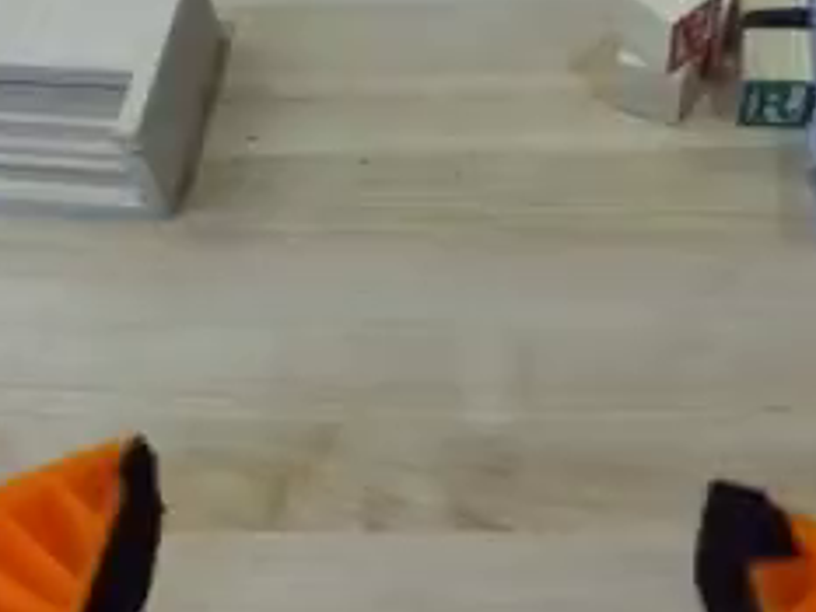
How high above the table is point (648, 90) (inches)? Its height is 0.7 inches.
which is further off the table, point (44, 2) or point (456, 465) It's point (44, 2).
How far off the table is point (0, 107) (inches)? It's 1.4 inches up.
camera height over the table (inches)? The camera is at 17.1 inches.
